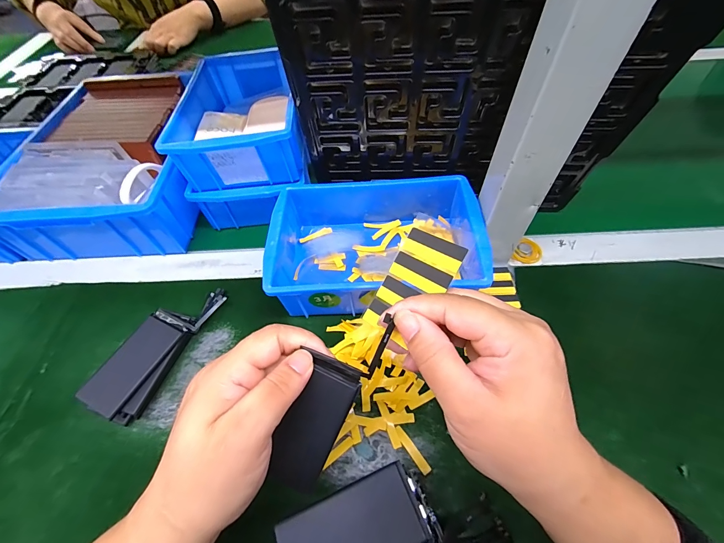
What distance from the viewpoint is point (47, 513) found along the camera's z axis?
0.799 ft

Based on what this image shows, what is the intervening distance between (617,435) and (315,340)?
0.826 feet

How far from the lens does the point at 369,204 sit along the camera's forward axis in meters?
0.382

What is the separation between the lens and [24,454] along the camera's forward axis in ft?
0.880

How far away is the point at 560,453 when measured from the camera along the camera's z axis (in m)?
0.138

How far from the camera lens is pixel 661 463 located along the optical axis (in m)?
0.243

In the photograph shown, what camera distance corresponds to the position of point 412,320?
0.546 ft

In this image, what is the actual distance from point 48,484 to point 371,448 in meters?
0.257

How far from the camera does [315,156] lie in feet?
1.105

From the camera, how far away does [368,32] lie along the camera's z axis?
22.7cm

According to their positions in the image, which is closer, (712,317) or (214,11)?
(712,317)

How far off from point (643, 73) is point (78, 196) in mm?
531

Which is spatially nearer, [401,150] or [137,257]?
[401,150]

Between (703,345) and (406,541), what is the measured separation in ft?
1.022

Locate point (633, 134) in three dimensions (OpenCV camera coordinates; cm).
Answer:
(88.8, -44.9, 105.3)

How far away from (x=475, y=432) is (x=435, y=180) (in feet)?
0.839

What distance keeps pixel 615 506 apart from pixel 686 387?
0.682ft

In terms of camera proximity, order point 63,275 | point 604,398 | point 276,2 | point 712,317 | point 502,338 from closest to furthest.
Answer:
1. point 502,338
2. point 276,2
3. point 604,398
4. point 712,317
5. point 63,275

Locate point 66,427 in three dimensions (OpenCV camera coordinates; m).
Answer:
(-0.255, 0.134, 0.278)

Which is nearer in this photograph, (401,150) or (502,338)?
(502,338)

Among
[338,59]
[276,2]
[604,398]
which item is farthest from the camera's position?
[604,398]

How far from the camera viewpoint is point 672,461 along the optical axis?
9.59 inches

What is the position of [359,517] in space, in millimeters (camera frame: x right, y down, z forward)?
(-2, 149, 196)
